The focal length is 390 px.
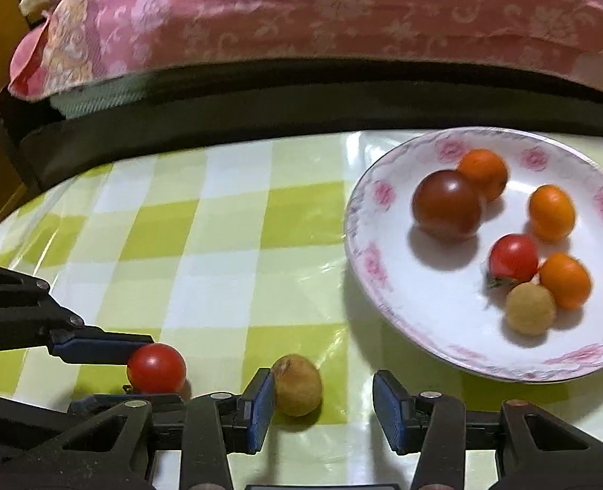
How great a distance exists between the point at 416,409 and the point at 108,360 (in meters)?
0.153

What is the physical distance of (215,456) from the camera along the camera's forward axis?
0.066 meters

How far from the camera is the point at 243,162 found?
0.310 m

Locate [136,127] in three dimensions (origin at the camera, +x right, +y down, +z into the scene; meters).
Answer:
(-0.159, -0.115, 0.344)

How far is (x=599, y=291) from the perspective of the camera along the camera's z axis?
0.169m

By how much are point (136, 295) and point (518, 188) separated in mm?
264

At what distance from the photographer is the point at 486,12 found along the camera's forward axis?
23.1 centimetres

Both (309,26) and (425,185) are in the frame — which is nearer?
(425,185)

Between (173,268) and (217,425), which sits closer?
(217,425)

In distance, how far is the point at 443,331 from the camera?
0.177m

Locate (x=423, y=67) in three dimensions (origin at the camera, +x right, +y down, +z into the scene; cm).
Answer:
(9.2, -14.0, 27.3)

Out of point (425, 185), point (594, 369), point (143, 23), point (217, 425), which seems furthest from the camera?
point (143, 23)

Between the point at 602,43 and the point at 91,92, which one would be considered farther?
the point at 91,92

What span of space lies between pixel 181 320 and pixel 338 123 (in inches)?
7.67

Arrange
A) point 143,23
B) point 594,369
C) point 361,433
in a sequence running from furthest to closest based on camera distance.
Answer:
point 143,23 → point 361,433 → point 594,369

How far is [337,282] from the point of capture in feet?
0.736

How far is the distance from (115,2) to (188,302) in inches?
11.28

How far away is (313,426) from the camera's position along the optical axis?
0.170 meters

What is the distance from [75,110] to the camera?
0.375 meters

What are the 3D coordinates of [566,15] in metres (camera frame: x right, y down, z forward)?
(0.195, -0.183, 0.209)

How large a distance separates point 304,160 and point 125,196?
0.524 ft

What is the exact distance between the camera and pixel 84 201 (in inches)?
12.91

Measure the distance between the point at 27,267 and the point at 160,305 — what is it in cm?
15.2
